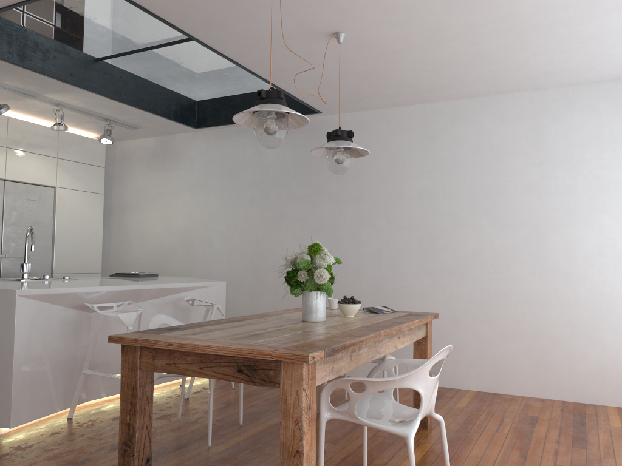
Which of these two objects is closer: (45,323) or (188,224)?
(45,323)

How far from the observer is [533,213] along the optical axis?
4.39 metres

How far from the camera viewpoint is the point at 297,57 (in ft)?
12.5

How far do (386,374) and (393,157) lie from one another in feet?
7.04

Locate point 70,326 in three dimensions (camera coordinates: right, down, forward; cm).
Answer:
(-163, 63, 366)

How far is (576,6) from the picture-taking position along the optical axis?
3010 millimetres

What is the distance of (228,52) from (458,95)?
204cm

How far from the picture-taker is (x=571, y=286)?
4.24 m

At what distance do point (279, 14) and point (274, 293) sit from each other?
2984 mm

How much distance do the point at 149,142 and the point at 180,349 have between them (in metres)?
4.67

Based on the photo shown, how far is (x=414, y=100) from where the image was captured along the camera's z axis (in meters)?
4.77

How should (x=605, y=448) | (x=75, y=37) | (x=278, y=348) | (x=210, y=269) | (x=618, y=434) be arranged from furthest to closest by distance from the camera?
(x=210, y=269) > (x=75, y=37) > (x=618, y=434) > (x=605, y=448) > (x=278, y=348)

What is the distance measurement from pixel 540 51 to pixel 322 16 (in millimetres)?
1562

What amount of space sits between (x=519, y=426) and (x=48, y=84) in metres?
4.43

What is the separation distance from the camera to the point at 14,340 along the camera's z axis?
3214mm

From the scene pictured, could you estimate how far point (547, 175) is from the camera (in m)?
4.36

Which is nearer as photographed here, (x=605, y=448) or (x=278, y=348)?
(x=278, y=348)

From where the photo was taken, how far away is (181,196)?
239 inches

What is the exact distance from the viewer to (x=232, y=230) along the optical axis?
5.72 m

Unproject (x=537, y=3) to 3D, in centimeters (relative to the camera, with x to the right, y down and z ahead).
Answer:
(126, -127, 299)

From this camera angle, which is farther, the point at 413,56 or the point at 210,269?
the point at 210,269

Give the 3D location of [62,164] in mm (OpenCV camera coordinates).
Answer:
(-2654, -738, 5762)

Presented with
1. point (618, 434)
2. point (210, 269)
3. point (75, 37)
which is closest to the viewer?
point (618, 434)
